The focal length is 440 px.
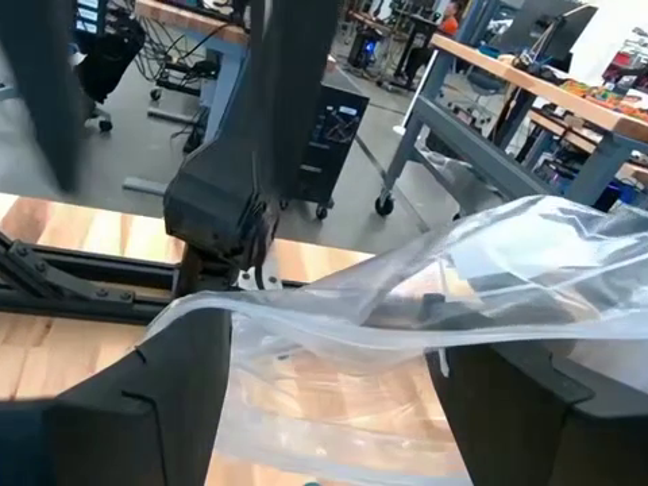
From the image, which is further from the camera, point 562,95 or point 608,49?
point 608,49

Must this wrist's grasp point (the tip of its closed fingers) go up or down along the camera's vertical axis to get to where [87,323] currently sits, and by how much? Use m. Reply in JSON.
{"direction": "down", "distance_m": 0.055}

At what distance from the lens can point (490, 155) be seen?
1.729m

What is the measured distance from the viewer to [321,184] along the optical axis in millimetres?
2109

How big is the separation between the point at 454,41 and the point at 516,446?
2264 mm

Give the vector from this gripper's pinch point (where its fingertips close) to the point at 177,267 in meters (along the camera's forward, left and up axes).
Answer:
(0.325, 0.151, -0.007)

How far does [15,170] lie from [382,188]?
6.341ft

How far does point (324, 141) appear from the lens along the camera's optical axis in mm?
1967

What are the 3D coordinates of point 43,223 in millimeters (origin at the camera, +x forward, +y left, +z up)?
(469, 314, 22)

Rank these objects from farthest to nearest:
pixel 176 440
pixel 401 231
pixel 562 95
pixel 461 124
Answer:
pixel 401 231 > pixel 461 124 > pixel 562 95 > pixel 176 440

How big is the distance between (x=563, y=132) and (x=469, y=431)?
3.188 m

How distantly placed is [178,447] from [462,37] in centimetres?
239.4

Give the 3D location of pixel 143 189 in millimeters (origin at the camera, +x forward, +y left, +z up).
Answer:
(1960, 829, 245)

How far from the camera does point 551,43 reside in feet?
11.006

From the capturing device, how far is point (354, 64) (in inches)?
198.24

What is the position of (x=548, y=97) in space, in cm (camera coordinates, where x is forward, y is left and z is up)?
(144.5, -71.6, 46.4)

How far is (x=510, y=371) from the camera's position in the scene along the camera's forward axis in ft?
0.241

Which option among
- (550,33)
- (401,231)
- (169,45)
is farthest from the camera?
(550,33)

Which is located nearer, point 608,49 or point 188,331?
point 188,331

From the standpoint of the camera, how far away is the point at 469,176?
227.3 cm

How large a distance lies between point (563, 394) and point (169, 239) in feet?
1.672

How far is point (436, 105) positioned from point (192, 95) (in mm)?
1649

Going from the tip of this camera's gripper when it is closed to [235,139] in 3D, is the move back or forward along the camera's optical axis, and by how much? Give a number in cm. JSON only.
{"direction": "forward", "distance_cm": 22.9}

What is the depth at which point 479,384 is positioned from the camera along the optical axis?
0.083 m

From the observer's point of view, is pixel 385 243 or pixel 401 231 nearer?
pixel 385 243

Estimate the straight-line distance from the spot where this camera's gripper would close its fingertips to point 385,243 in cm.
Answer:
222.7

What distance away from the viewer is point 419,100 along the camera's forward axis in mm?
2308
